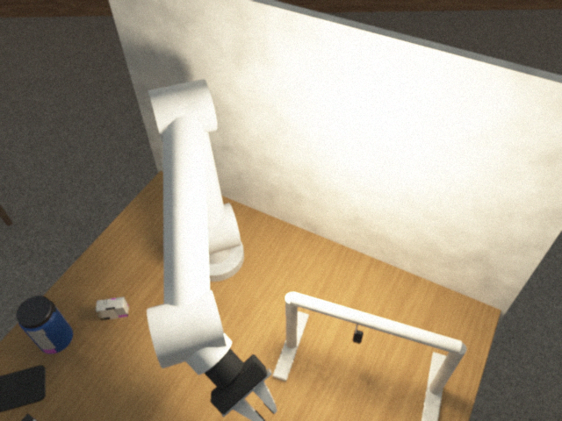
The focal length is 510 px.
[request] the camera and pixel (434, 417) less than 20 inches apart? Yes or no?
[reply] no
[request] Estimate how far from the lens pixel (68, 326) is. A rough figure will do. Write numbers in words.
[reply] forty-four inches
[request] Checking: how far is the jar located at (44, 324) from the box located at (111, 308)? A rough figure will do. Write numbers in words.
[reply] six inches
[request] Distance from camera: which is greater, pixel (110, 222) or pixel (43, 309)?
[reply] pixel (110, 222)
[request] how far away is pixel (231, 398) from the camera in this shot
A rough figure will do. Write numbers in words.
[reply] thirty-five inches
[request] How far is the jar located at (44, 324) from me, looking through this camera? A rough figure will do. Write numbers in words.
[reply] forty-one inches
